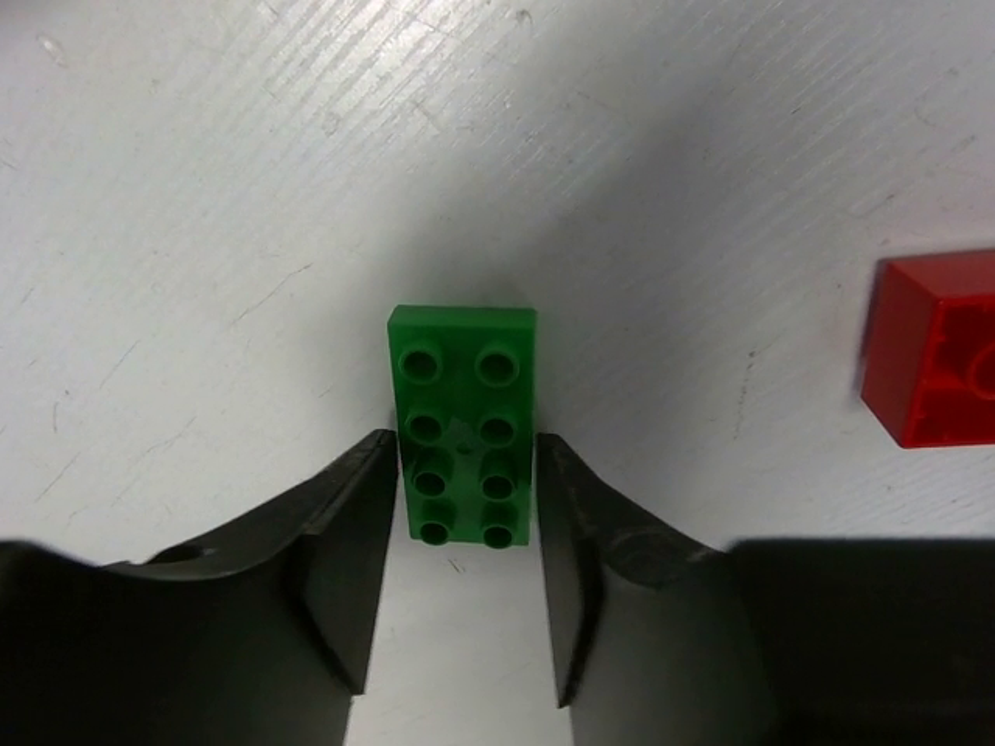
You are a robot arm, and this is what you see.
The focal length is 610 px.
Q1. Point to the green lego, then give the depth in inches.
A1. <462, 425>, 5.4 inches

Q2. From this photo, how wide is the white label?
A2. not in this picture

